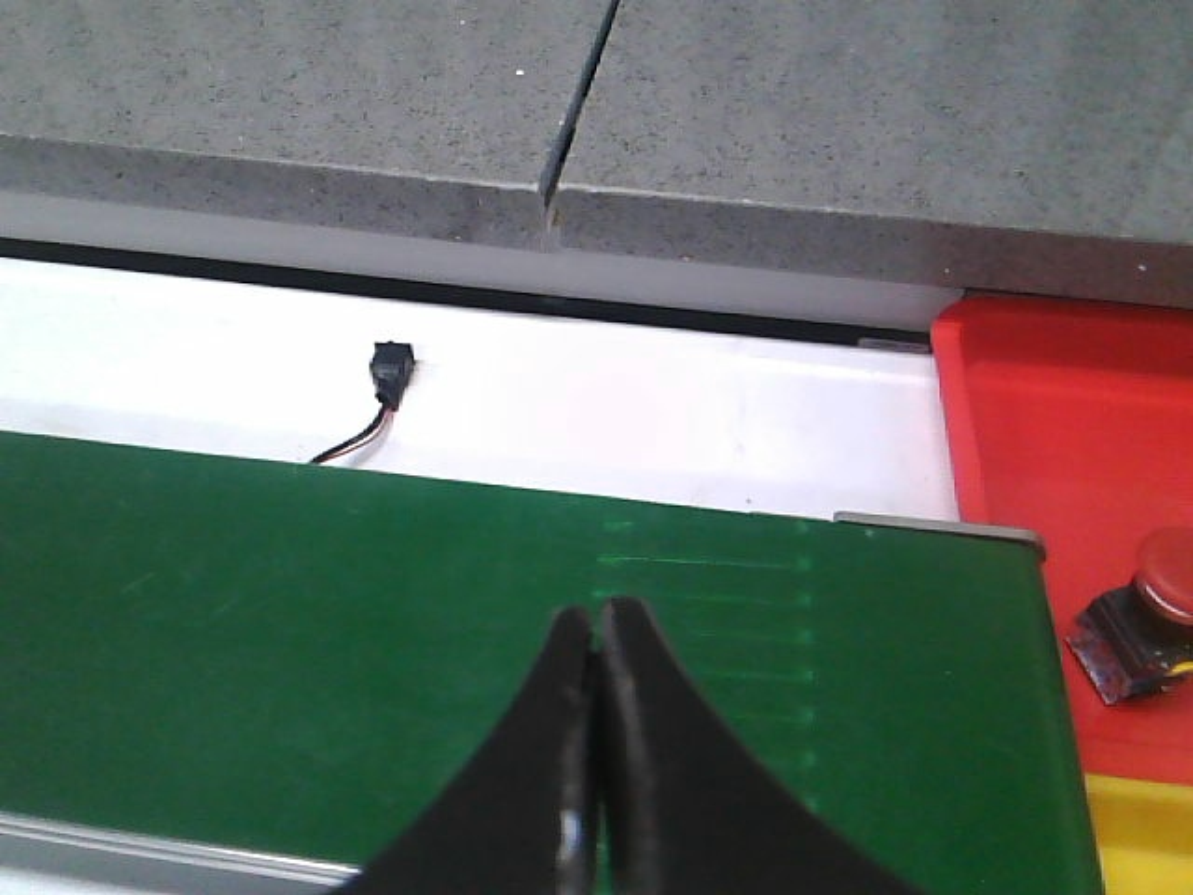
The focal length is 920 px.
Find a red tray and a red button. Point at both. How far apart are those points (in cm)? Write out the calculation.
Red tray: pixel (1067, 396), depth ≈ 49.6 cm
Red button: pixel (1165, 550), depth ≈ 34.2 cm
Offset in the image plane ≈ 7.6 cm
Depth offset = 49.6 − 34.2 = 15.4 cm
Total distance = √(offset in the image plane² + depth offset²) = √(7.6² + 15.4²) = 17.2 cm
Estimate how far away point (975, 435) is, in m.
0.478
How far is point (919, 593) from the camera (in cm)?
33.8
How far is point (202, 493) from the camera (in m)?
0.370
